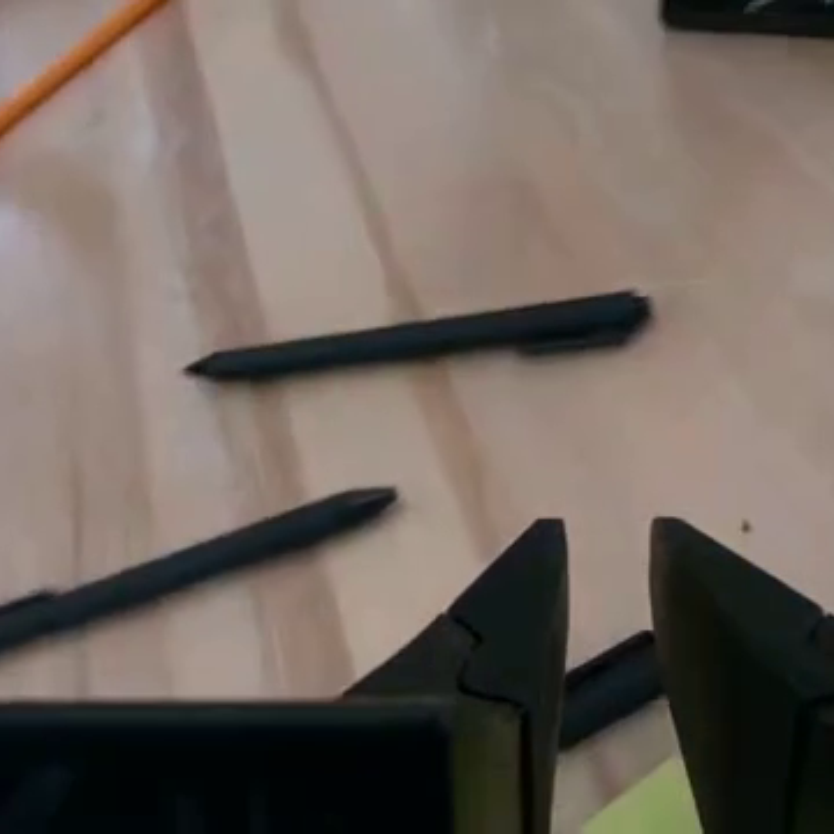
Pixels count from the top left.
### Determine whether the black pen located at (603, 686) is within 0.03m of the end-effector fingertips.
nope

